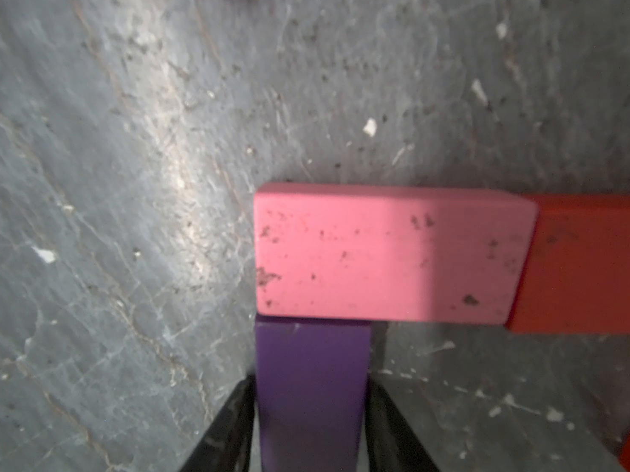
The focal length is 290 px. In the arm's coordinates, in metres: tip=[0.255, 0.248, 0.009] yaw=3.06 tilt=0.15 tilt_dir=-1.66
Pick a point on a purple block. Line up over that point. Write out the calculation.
Purple block: at (311, 396)
Where the gripper would land: (314, 395)
Gap right in the image ≈ -0.001 m
Gap up in the image ≈ 0.013 m
Image right, in the arm's axes = (cos(yaw), sin(yaw)) = (cos(3.06), sin(3.06)) = (-0.997, 0.082)
Image up, in the arm's axes = (-sin(yaw), cos(yaw)) = (-0.082, -0.997)
Move = gap right * image right + gap up * image up = -0.001 * (-0.997, 0.082) + 0.013 * (-0.082, -0.997) = (0.000, -0.013) m
Target = tip + move = (0.255, 0.248) + (0.000, -0.013) = (0.255, 0.235) m
Length of the move = sqrt(0.000^2 + (-0.013)^2) = 0.013 m
Lined up to begin with (within 0.02 m)? 0.013 < 0.02, so yes
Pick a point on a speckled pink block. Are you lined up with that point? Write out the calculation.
Speckled pink block: at (388, 255)
Where the gripper would land: (314, 395)
Gap right in the image ≈ 0.017 m
Gap up in the image ≈ 0.053 m
Image right, in the arm's axes = (cos(yaw), sin(yaw)) = (cos(3.06), sin(3.06)) = (-0.997, 0.082)
Image up, in the arm's axes = (-sin(yaw), cos(yaw)) = (-0.082, -0.997)
Move = gap right * image right + gap up * image up = 0.017 * (-0.997, 0.082) + 0.053 * (-0.082, -0.997) = (-0.021, -0.051) m
Target = tip + move = (0.255, 0.248) + (-0.021, -0.051) = (0.234, 0.197) m
Length of the move = sqrt((-0.021)^2 + (-0.051)^2) = 0.055 m
Lined up (within 0.02 m)? 0.055 >= 0.02, so no
